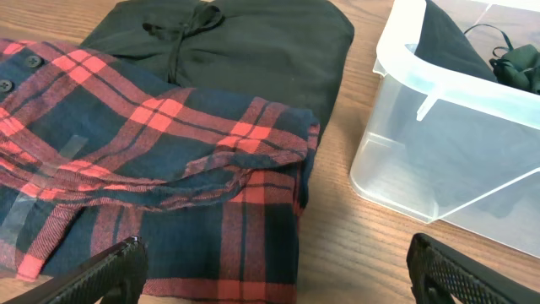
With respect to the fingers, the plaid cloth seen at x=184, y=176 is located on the left.
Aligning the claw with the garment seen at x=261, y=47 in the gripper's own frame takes 0.9cm left and 4.6cm up.
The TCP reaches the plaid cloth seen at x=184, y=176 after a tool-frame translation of 6.0cm left, 2.6cm down and 9.2cm forward.
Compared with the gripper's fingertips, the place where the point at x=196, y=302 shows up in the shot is lower.
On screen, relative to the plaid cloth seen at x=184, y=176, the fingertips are lower.
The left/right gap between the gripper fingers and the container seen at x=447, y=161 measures 10.4cm right.
